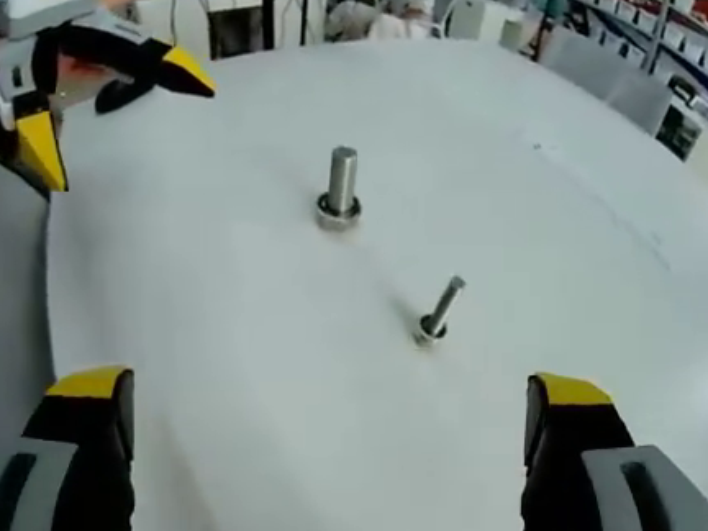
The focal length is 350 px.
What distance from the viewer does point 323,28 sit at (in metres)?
2.08

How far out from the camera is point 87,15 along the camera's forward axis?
0.472ft

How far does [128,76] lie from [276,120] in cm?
21.3

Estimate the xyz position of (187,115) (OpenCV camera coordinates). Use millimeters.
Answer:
(-210, -189, 377)

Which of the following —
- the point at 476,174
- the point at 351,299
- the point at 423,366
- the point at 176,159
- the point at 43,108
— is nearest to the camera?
the point at 43,108

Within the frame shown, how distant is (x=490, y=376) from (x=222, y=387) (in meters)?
0.17

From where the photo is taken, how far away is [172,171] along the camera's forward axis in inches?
11.93

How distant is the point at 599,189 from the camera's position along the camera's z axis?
1.249 feet

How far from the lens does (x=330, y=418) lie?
0.599ft

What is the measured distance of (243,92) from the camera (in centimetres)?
43.2

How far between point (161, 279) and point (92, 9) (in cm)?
21.4

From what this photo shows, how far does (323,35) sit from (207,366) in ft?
8.54

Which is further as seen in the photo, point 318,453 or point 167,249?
point 167,249

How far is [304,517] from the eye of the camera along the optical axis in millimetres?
145

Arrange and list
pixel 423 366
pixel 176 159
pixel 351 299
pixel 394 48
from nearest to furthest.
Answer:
pixel 423 366, pixel 351 299, pixel 176 159, pixel 394 48

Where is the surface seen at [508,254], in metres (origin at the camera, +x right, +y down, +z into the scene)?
(0.134, -0.006, 0.280)

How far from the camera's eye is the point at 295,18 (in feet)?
5.70

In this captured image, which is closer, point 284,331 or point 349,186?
point 284,331

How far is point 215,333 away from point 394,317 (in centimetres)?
11.6

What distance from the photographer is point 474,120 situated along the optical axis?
1.468 feet

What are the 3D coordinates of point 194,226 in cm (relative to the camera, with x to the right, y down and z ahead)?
(-12.9, -2.9, 26.0)

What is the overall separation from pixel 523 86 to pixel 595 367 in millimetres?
634

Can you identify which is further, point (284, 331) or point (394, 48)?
point (394, 48)
